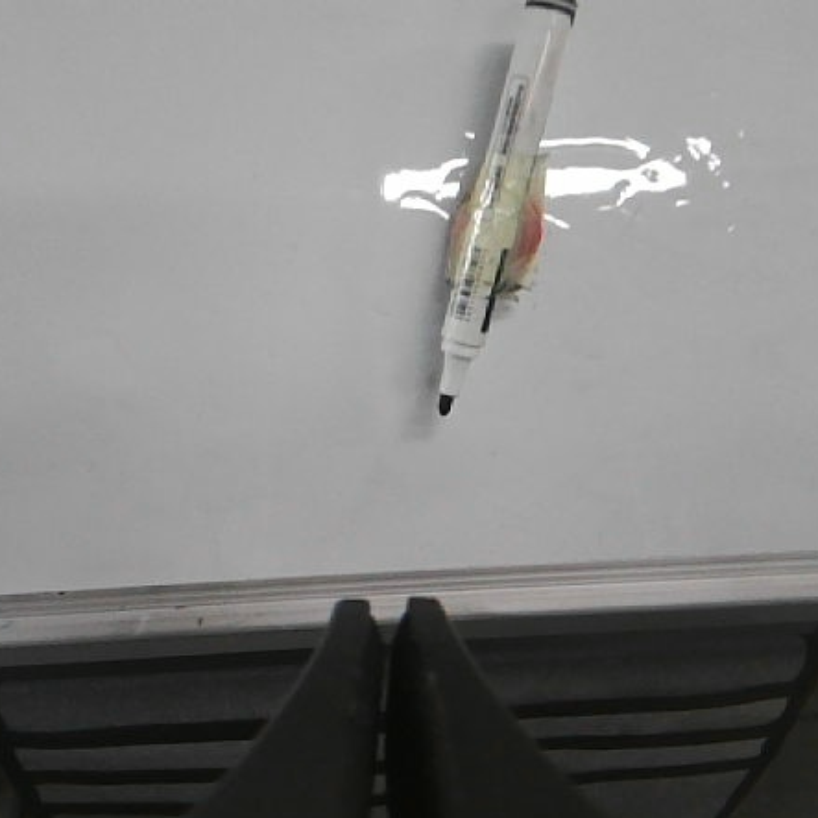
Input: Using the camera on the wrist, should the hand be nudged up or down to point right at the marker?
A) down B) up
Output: B
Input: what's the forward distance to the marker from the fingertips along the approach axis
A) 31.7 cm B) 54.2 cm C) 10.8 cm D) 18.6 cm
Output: D
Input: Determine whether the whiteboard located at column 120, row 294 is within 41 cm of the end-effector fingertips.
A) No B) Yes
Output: B
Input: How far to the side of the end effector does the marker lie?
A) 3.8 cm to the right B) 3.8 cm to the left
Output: A
